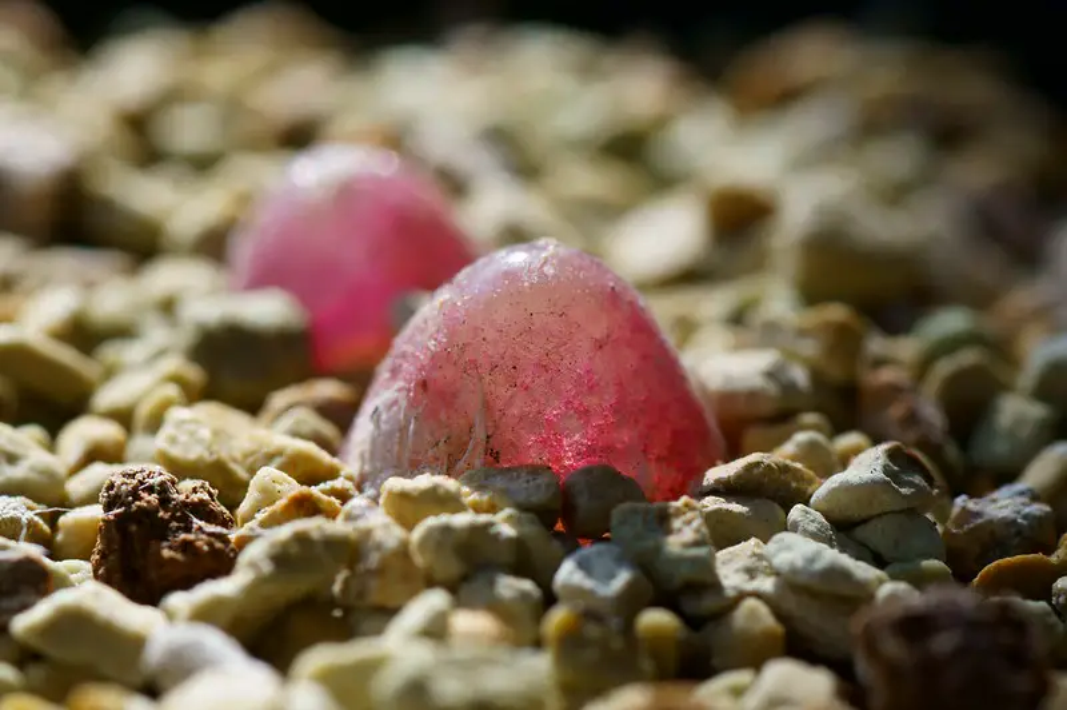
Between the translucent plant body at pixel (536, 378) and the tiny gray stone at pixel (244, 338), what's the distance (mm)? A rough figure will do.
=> Close to 18 mm.
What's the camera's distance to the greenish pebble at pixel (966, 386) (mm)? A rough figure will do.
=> 84 mm.
